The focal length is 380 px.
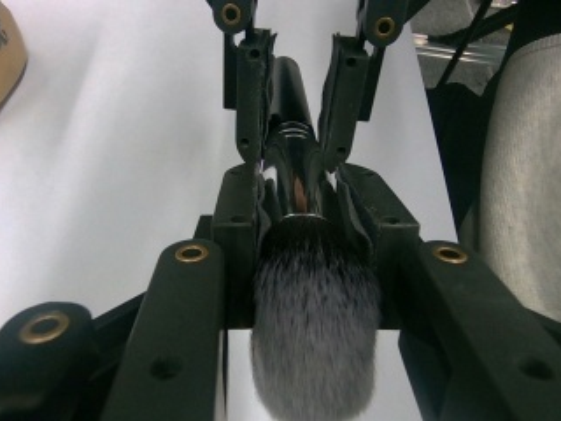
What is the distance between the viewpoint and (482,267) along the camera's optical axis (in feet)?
0.24

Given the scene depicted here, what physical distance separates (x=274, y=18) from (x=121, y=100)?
126 mm

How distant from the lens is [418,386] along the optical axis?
0.07 m

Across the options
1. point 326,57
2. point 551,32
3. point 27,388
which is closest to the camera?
point 27,388

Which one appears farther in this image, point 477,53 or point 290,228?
point 477,53

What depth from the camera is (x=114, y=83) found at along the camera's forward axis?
0.23 meters

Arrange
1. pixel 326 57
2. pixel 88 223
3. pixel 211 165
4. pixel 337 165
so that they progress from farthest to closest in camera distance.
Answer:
1. pixel 326 57
2. pixel 211 165
3. pixel 88 223
4. pixel 337 165

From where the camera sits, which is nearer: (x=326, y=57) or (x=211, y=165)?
(x=211, y=165)

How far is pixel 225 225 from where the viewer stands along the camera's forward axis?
7.7 centimetres

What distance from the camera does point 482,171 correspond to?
0.825ft

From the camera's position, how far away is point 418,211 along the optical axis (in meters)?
0.21

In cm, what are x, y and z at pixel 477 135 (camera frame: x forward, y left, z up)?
(30.1, -15.5, 5.9)

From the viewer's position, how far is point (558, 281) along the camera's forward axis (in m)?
0.21

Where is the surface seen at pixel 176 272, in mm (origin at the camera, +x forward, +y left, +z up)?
(69, 19, -11)

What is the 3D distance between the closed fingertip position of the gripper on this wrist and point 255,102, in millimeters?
37

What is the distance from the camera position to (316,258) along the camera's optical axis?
0.07m

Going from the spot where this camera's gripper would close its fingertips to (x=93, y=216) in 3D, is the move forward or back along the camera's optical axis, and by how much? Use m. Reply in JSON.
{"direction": "forward", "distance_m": 0.072}

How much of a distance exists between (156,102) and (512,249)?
0.735 ft

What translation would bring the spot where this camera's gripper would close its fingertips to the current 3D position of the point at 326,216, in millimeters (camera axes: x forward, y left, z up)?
(-23, -3, 1)

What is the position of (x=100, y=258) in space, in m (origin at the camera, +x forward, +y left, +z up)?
(0.175, 0.084, -0.022)

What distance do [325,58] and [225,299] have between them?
22.6cm

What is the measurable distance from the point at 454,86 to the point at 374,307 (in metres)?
0.35

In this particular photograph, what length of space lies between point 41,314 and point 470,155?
0.30 metres

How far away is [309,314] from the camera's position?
0.07 meters

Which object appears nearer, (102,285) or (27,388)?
(27,388)

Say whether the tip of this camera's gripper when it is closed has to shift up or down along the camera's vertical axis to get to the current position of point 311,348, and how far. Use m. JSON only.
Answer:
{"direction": "down", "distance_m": 0.021}

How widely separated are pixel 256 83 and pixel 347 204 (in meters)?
0.04
